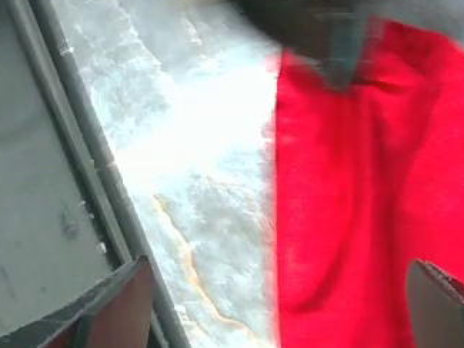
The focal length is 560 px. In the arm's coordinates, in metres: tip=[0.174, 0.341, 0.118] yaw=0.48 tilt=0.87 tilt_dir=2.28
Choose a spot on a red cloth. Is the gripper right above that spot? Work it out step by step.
Red cloth: pixel (429, 166)
Where the gripper would land: (337, 238)
Gap right in the picture ≈ 0.039 m
Gap up in the picture ≈ 0.031 m
Picture right, in the arm's axes = (cos(yaw), sin(yaw)) = (cos(0.48), sin(0.48)) = (0.887, 0.462)
Picture up, in the arm's axes = (-sin(yaw), cos(yaw)) = (-0.462, 0.887)
Move = gap right × picture right + gap up × picture up = 0.039 × (0.887, 0.462) + 0.031 × (-0.462, 0.887) = (0.020, 0.046) m
New position = tip + move = (0.174, 0.341) + (0.020, 0.046) = (0.194, 0.387) m
Distance to move = √(0.020² + 0.046²) = 0.050 m
Lined up (within 0.02 m)? 0.050 ≥ 0.02, so no
